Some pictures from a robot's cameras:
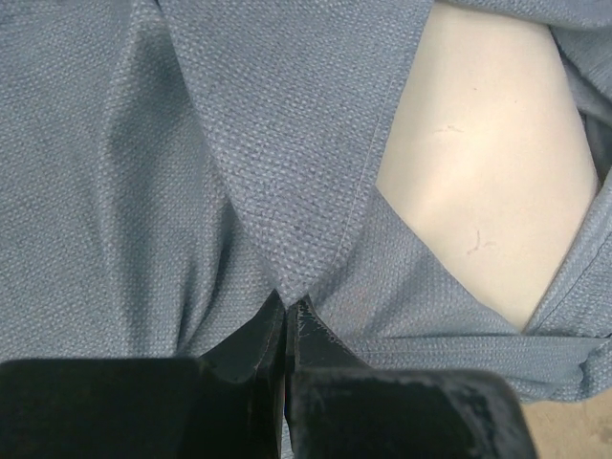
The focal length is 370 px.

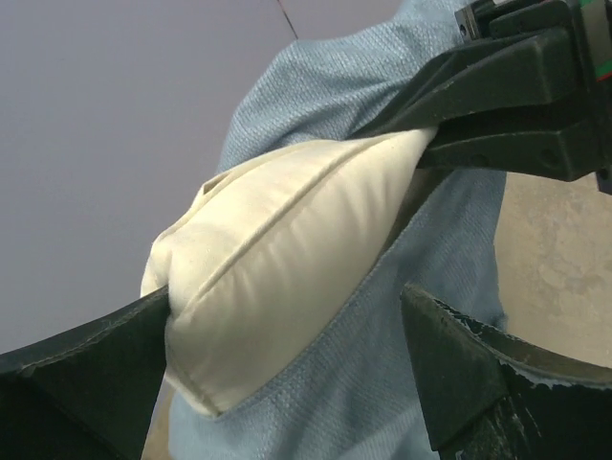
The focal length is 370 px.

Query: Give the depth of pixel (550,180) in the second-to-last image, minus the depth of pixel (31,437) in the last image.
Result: 13.4 cm.
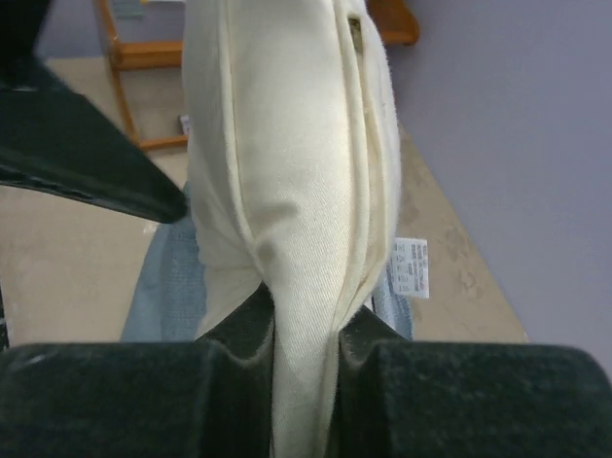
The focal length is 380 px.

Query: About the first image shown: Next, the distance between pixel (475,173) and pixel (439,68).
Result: 6.1 cm.
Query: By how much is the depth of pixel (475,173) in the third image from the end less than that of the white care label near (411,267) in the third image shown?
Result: 35.7 cm.
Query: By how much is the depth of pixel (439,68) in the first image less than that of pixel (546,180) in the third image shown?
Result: 34.4 cm.
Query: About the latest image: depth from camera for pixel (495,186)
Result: 62.6 cm.
